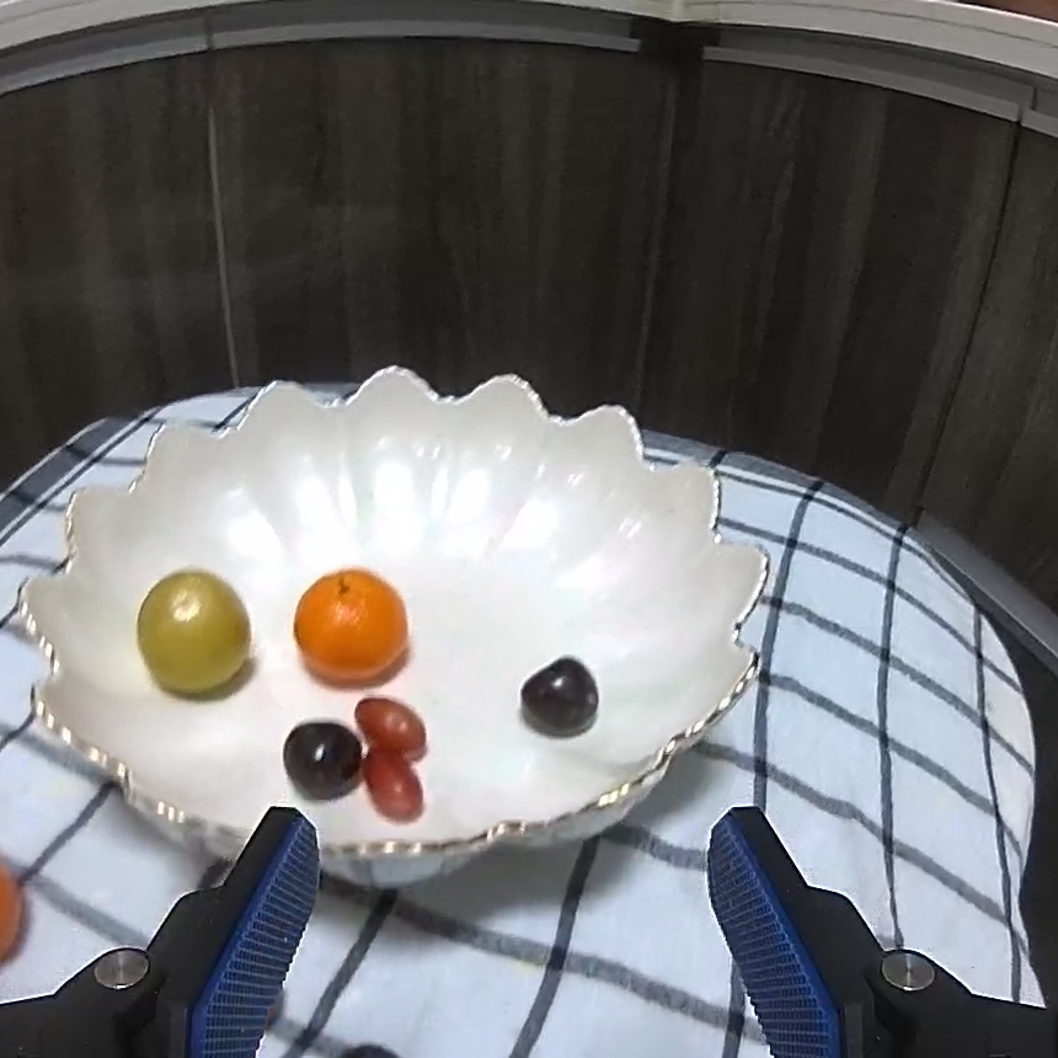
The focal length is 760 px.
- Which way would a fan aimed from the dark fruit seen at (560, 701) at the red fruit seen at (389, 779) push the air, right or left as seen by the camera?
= left
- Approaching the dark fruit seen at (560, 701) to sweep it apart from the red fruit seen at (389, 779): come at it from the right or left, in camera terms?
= left
